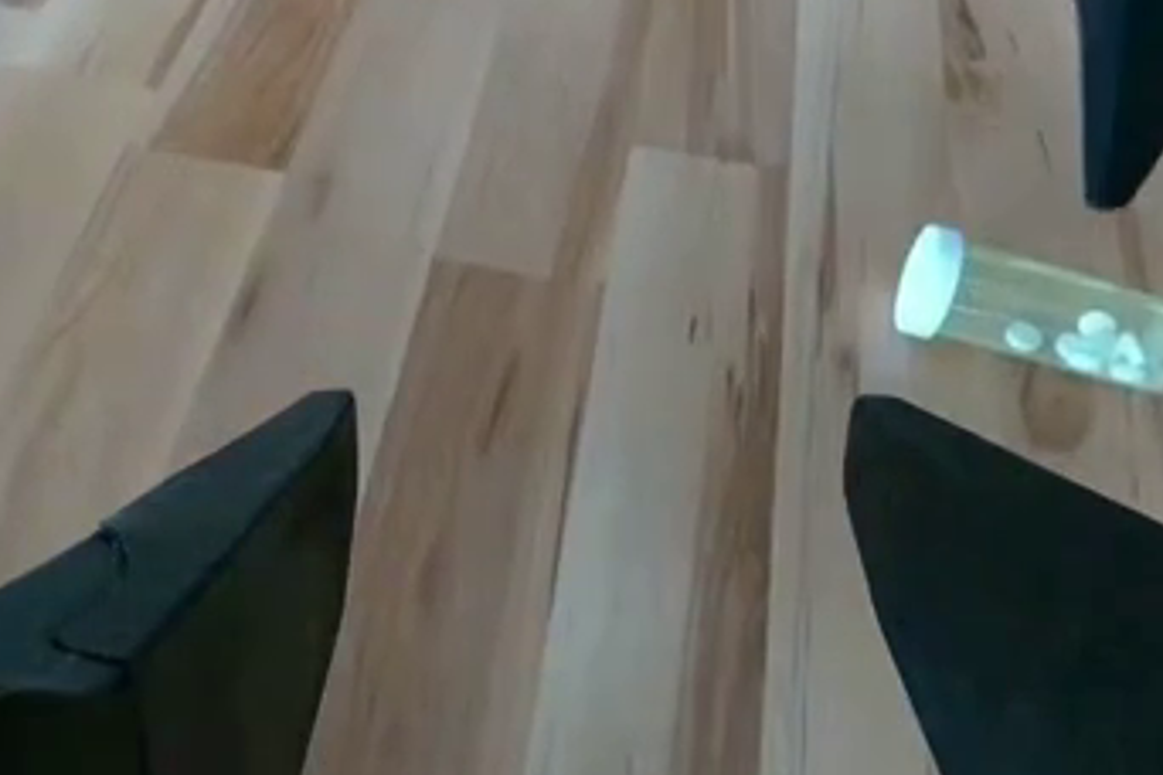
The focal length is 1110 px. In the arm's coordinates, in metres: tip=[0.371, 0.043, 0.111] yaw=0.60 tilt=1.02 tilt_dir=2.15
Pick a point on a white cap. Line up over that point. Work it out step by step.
White cap: at (930, 283)
Where the gripper would land: (555, 767)
Offset right in the picture: about 0.089 m
Offset up in the picture: about 0.103 m
Picture right, in the arm's axes = (cos(yaw), sin(yaw)) = (cos(0.60), sin(0.60)) = (0.825, 0.565)
Picture up, in the arm's axes = (-sin(yaw), cos(yaw)) = (-0.565, 0.825)
Move = offset right * picture right + offset up * picture up = 0.089 * (0.825, 0.565) + 0.103 * (-0.565, 0.825) = (0.015, 0.135) m
Target = tip + move = (0.371, 0.043) + (0.015, 0.135) = (0.386, 0.178) m
Distance to move = sqrt(0.015^2 + 0.135^2) = 0.136 m
Lined up before the move (within 0.02 m)? 0.136 >= 0.02, so no
